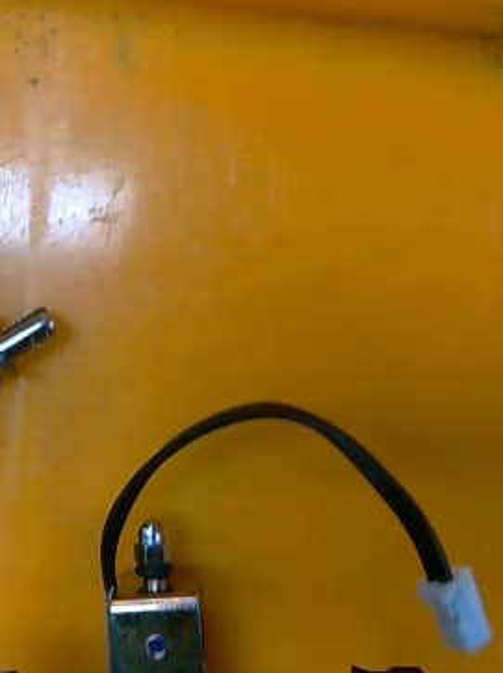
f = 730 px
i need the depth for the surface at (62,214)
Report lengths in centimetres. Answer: approx. 11.9 centimetres
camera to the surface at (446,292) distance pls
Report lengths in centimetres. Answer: approx. 12.4 centimetres
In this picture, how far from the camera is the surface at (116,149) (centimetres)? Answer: approx. 12.0 centimetres
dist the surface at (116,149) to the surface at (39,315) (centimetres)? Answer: approx. 3.0 centimetres
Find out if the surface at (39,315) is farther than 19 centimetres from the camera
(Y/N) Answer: N
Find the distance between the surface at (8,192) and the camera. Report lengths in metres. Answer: approx. 0.118 metres
